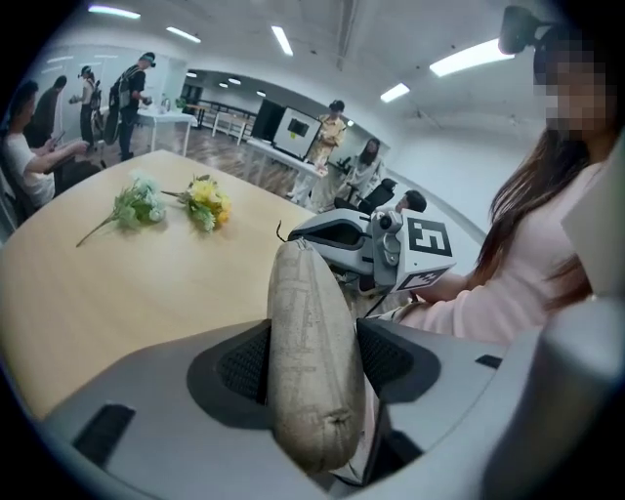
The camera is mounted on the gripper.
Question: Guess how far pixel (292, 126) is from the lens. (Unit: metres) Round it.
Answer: 1.28 m.

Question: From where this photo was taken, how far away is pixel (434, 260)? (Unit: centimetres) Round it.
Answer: 13 cm.

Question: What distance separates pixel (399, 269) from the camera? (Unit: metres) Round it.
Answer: 0.15 m.

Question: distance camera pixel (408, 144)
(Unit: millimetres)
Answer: 3398 mm.

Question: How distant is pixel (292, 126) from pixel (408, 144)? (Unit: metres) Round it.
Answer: 4.08 m.

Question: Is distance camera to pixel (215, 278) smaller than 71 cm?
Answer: Yes.

